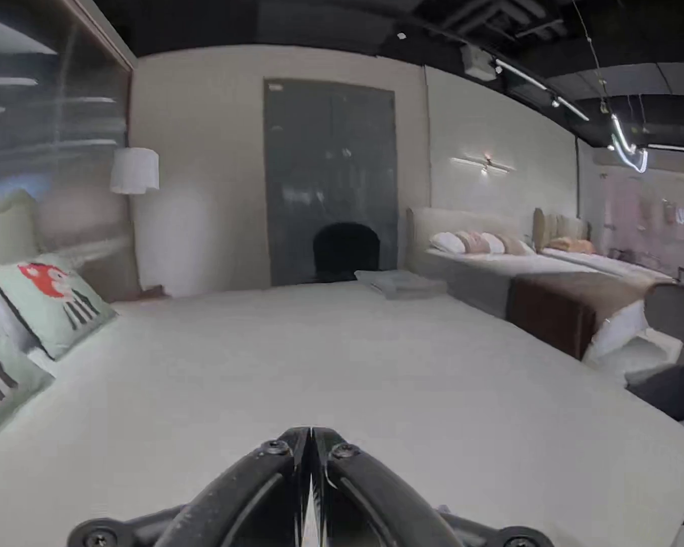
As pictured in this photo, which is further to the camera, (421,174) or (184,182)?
(421,174)

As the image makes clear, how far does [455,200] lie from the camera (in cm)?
335.3

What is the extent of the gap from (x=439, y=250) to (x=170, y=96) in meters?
3.20

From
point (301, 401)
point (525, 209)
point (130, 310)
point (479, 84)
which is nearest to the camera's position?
point (301, 401)

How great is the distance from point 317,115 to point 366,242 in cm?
160.5

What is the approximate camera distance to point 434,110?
3063mm

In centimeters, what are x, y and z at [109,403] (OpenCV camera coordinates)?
(-47.3, 25.1, 41.1)

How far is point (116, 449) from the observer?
0.984 ft

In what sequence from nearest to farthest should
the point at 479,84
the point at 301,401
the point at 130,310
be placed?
the point at 301,401 → the point at 130,310 → the point at 479,84

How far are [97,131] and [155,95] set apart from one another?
0.88 meters

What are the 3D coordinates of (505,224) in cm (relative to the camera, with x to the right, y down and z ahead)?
(216.4, -69.8, 342.9)

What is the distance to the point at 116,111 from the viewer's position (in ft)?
6.06

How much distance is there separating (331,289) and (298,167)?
1.90 m

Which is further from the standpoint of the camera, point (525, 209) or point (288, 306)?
point (525, 209)

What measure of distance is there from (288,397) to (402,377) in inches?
9.58

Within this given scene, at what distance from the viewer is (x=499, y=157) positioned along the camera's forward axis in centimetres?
344.9

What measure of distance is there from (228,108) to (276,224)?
1.31 m

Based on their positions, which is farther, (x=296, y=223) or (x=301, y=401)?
(x=296, y=223)

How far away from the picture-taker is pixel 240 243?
271.1cm

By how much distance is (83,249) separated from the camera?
144.6cm

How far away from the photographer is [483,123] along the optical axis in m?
3.29

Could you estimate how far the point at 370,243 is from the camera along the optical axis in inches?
82.63

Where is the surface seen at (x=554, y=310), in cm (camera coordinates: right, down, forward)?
(130.7, 18.3, 145.2)
